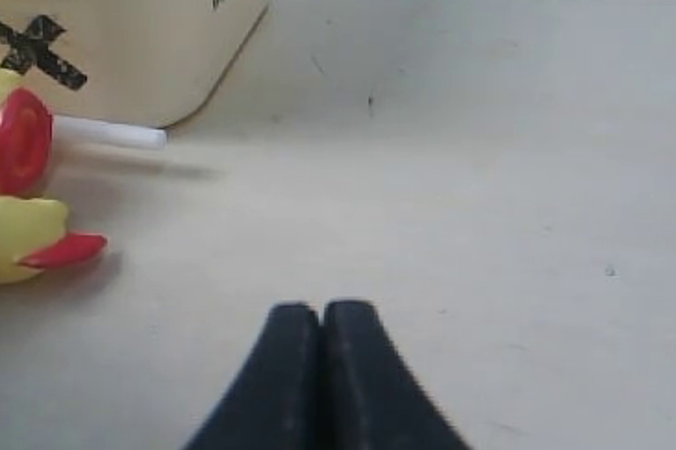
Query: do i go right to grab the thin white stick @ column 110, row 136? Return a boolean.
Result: false
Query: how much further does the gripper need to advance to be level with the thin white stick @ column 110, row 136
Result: Roughly 14.5 inches.
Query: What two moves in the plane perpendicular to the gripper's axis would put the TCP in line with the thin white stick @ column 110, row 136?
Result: 4.4 inches left and 4.3 inches down.
